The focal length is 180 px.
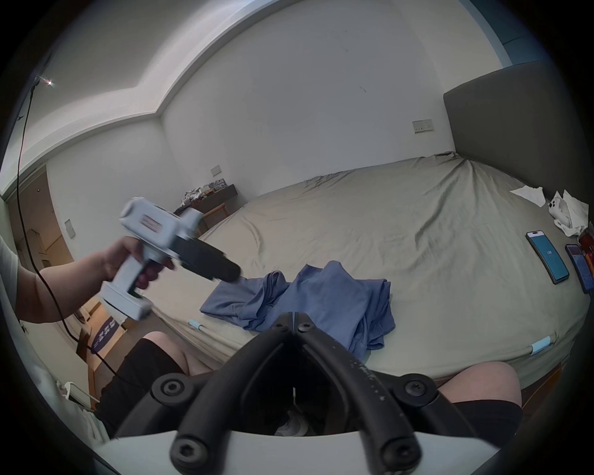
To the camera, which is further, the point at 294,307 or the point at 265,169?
the point at 265,169

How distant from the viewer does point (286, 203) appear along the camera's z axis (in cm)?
109.4

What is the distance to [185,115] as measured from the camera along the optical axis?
162.5 centimetres

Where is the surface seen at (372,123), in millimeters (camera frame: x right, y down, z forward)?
(600, -919, 1129)

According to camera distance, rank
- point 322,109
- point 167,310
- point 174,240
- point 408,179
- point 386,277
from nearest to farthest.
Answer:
point 174,240
point 386,277
point 167,310
point 408,179
point 322,109

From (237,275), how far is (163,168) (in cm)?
271.1

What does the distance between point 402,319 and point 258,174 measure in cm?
183.2

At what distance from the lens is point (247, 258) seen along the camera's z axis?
0.60 m

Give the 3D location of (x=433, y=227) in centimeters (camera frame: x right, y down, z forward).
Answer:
(35.5, -2.7, 36.8)

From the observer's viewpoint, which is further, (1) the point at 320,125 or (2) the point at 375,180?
(1) the point at 320,125

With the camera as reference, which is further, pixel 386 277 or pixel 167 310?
pixel 167 310

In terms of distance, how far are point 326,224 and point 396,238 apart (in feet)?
0.88

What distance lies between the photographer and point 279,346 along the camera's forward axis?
72 mm

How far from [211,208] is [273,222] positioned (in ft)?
3.77

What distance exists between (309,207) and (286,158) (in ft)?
3.12

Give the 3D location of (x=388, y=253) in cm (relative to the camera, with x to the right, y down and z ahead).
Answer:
(20.8, 3.6, 36.4)

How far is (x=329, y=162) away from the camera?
1.45 m

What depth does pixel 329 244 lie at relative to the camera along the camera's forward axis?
0.49 meters

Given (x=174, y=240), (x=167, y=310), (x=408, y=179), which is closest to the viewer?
(x=174, y=240)

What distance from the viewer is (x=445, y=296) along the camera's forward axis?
0.21 meters

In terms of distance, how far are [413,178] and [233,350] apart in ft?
3.23

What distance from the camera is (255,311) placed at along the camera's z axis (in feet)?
0.98

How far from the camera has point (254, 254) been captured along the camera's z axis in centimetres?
61.4
